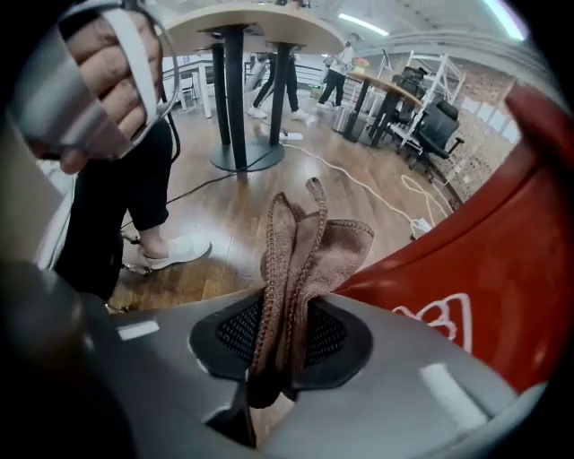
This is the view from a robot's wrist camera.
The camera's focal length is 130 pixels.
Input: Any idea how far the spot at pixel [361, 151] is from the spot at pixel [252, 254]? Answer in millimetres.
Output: 1399 millimetres
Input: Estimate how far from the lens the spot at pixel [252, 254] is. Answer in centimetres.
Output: 48.4 centimetres
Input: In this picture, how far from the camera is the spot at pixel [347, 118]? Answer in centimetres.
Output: 119.9 centimetres
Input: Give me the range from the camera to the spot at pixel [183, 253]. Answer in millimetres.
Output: 411 millimetres
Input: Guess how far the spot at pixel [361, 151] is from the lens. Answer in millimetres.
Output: 1152 millimetres
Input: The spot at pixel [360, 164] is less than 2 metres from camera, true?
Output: yes
